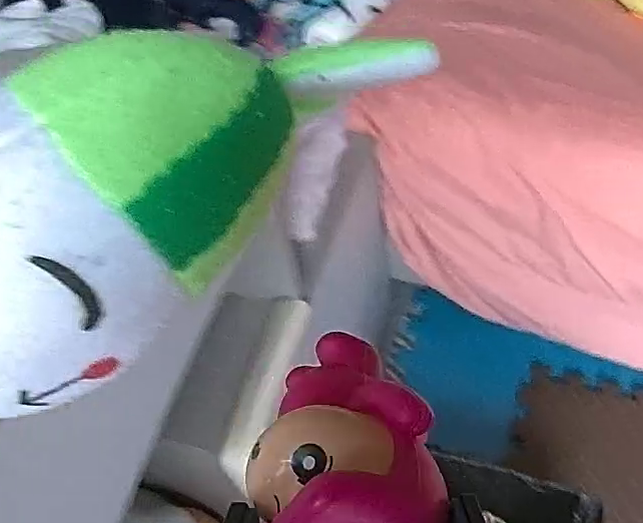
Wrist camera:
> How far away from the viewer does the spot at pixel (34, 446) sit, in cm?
about 29.2cm
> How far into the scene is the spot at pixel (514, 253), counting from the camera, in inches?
about 33.1in
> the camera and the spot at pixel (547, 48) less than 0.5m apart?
no
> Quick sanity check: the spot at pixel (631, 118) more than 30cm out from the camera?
yes
